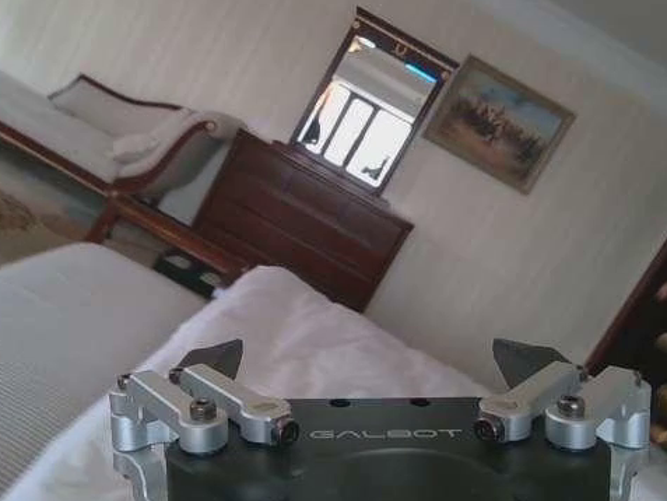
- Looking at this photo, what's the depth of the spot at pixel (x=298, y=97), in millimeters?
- ~3563mm
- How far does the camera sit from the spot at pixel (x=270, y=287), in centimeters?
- ~150.6cm
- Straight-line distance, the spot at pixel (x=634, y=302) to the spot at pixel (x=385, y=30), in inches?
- ~93.7in
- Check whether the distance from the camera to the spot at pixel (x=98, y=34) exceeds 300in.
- no
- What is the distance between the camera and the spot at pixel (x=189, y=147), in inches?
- ~118.9in
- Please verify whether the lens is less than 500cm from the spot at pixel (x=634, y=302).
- yes
